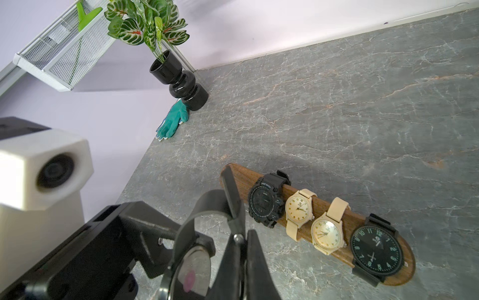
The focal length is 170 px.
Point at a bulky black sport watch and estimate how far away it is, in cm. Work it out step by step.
Pixel: (266, 201)
Edge pixels: (248, 192), (284, 201)
Apparent span = sqrt((284 - 248)^2 + (201 - 192)^2) = 37 px
Real span: about 5.2 cm
Depth = focal length * real span / apparent span = 170 * 5.2 / 37 = 23.9 cm
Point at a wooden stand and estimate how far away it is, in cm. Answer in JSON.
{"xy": [239, 176], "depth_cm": 28.0}
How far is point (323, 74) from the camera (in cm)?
40.2
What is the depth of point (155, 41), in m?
0.370
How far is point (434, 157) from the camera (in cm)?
23.5
